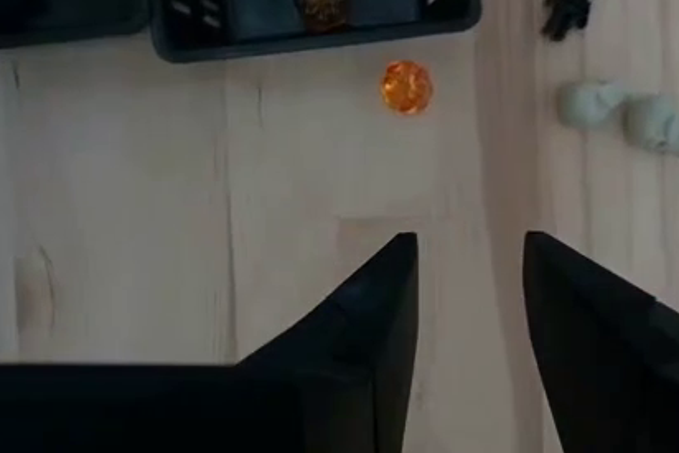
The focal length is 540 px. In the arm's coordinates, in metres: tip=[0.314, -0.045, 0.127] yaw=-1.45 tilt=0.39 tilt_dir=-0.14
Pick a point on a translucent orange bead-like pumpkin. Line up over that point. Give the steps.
Translucent orange bead-like pumpkin: pixel (404, 86)
Spot straight below the gripper: (408, 212)
Gap right in the picture: about -0.003 m
Gap up in the picture: about 0.054 m
Picture right, in the arm's axes = (cos(yaw), sin(yaw)) = (cos(-1.45), sin(-1.45)) = (0.121, -0.993)
Picture up, in the arm's axes = (-sin(yaw), cos(yaw)) = (0.993, 0.121)
Move = gap right * picture right + gap up * picture up = -0.003 * (0.121, -0.993) + 0.054 * (0.993, 0.121) = (0.053, 0.010) m
Target = tip + move = (0.314, -0.045) + (0.053, 0.010) = (0.367, -0.035) m
Distance to move = sqrt(0.053^2 + 0.010^2) = 0.054 m
Lined up already (within 0.02 m)? 0.054 >= 0.02, so no
